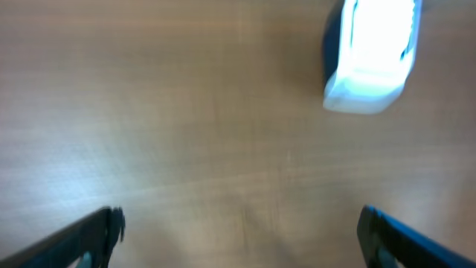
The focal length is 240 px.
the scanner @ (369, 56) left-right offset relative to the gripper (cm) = 15 to the right
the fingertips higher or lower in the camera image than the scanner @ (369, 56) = lower
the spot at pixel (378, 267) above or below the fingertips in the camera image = below
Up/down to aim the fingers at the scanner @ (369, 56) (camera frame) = up
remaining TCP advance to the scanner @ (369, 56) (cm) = 21
